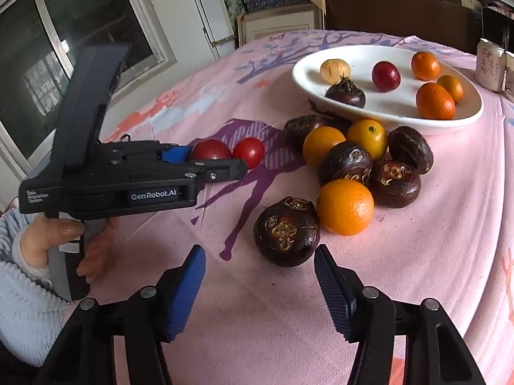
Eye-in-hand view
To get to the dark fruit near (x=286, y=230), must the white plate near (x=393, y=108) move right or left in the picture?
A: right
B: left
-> B
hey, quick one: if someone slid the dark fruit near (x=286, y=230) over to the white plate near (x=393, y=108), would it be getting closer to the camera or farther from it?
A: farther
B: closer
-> A
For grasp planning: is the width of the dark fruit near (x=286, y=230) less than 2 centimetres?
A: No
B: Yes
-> A
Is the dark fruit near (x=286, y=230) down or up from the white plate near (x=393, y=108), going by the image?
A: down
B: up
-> A
